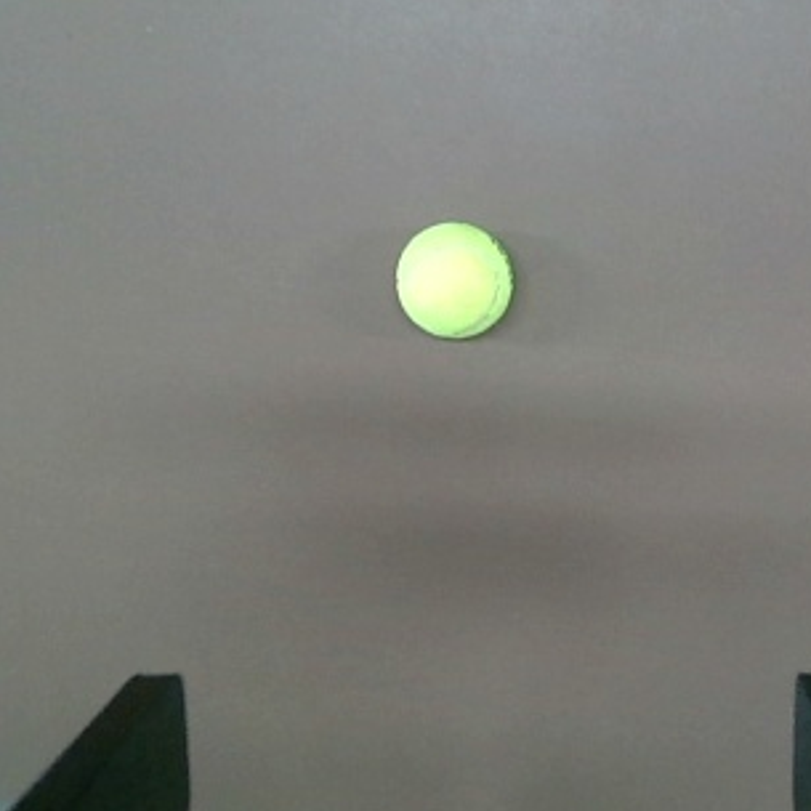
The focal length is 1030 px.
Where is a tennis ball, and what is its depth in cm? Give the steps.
Position in the image: (458, 283)
Opposite edges: (394, 280), (514, 280)
Size in the image = 514 - 394 = 120 px
Actual size ≈ 6.7 cm
Depth = focal length × actual size / size in the image = 1030 × 6.7 / 120 = 57.5 cm
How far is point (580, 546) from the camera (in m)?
0.64
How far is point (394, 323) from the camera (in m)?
0.62
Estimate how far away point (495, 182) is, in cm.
60.8
